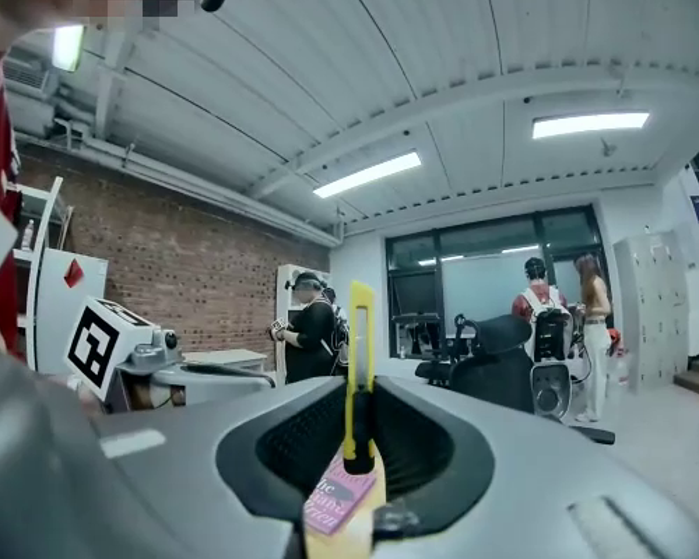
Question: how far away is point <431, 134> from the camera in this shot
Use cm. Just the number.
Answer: 171.6

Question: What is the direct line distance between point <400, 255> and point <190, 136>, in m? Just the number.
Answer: 3.467

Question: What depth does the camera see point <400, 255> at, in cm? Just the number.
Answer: 373.1

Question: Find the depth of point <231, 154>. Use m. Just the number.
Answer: 1.954

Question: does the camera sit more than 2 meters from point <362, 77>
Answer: No

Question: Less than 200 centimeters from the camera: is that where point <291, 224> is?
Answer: No

